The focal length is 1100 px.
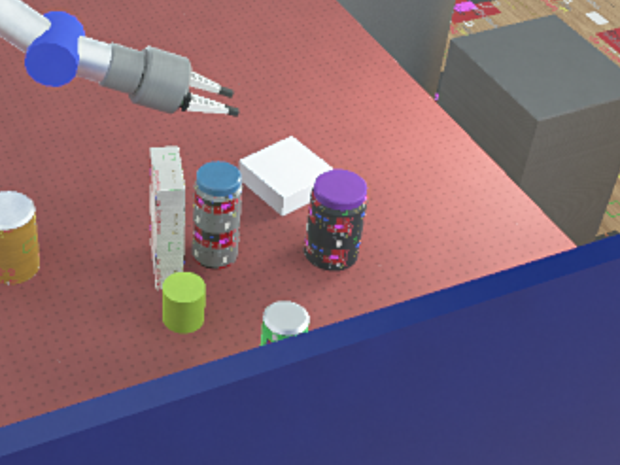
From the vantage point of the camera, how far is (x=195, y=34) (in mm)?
1931

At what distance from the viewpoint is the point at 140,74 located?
1455mm

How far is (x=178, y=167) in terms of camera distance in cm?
139.1

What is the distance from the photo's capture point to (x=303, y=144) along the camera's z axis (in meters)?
1.731

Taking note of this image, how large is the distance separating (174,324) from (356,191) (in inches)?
11.54

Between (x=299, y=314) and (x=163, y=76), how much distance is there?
1.290 feet

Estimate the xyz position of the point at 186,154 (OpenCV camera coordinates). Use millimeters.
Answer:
(-190, -121, 1689)

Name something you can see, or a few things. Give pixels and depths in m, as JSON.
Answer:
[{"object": "jar", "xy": [335, 220], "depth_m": 1.461}, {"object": "can", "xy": [10, 237], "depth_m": 1.391}, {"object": "box", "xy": [167, 212], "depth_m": 1.382}]

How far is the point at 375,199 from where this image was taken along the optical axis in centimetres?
165.2

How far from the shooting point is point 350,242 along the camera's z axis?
149.7 centimetres

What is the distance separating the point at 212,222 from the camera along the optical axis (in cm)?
144.6

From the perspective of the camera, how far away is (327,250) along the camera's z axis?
4.921ft

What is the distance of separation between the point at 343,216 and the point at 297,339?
0.751 m

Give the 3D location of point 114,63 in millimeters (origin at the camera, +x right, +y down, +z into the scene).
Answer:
(-257, -224, 1438)
